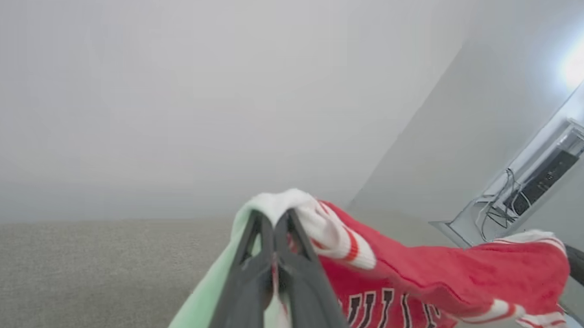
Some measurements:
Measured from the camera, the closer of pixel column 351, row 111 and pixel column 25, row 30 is pixel column 25, row 30.
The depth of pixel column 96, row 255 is 296 mm.
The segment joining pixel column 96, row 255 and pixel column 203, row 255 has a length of 107 mm.
